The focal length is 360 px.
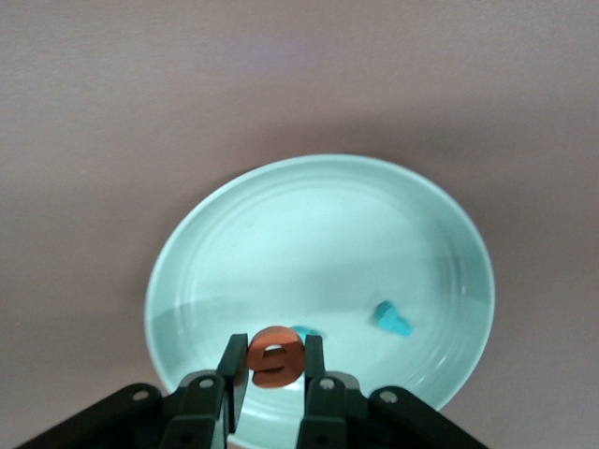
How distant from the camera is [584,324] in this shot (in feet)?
0.828

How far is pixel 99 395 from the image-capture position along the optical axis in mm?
243

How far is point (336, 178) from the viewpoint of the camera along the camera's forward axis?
19.7cm

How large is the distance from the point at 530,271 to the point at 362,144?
143mm

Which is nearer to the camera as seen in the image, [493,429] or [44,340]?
[44,340]

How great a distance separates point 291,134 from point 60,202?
0.439 ft

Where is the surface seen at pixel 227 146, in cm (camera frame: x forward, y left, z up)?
(19.6, 4.0, 4.3)

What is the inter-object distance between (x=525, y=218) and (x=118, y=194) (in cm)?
24.3

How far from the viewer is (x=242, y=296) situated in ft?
0.725

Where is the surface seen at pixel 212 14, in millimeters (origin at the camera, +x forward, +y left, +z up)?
(176, 44, 104)

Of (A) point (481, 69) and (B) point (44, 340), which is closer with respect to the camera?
(A) point (481, 69)

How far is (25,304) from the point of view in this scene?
218mm

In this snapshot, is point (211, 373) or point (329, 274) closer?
point (211, 373)

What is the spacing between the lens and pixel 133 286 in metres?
0.219

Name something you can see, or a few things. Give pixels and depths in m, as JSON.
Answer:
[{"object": "teal letter", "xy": [393, 320], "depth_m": 0.230}]

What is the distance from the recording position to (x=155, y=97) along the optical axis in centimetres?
18.6

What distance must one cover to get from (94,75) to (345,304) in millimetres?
188

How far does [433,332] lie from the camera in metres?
0.234
